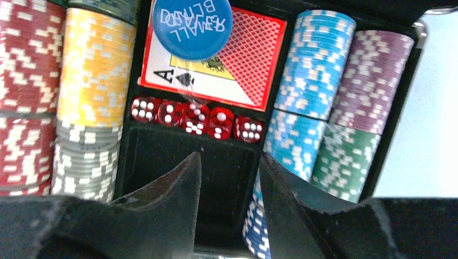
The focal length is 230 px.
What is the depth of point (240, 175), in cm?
19.6
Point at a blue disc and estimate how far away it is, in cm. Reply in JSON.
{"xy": [191, 21], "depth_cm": 14.6}
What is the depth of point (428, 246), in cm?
3.0
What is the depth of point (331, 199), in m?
0.073
